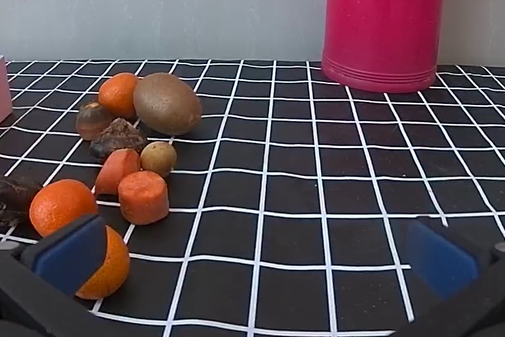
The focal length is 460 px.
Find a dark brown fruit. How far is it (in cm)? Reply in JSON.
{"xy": [119, 137], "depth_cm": 32.7}
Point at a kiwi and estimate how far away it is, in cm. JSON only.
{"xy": [168, 103], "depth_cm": 36.0}
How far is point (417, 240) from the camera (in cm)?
12.1
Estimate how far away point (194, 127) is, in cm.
37.2
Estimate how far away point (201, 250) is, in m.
0.250
